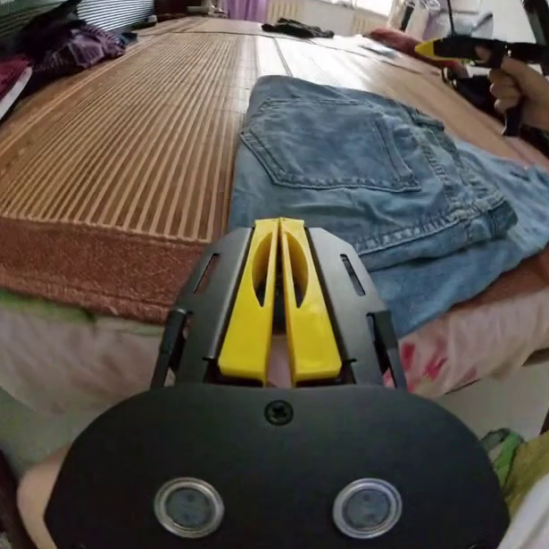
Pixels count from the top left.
I need to know: is the point at (276, 66) over 30 cm from the camera? Answer: Yes.
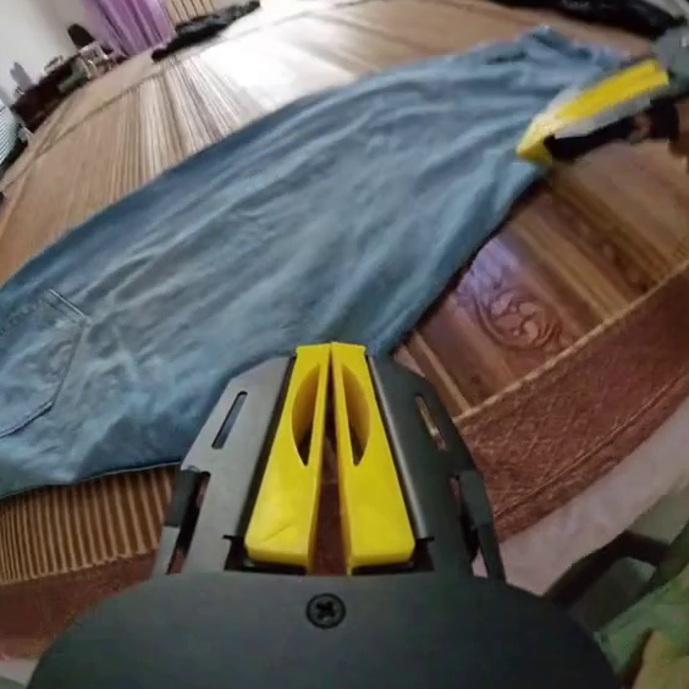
I need to know: is the point at (349, 326) over 20 cm from the camera? Answer: Yes.
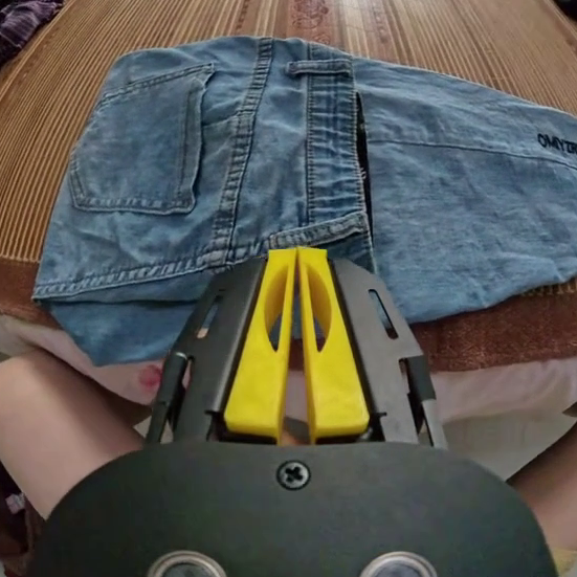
I need to know: is the point at (365, 194) over 31 cm from the camera? Answer: Yes.
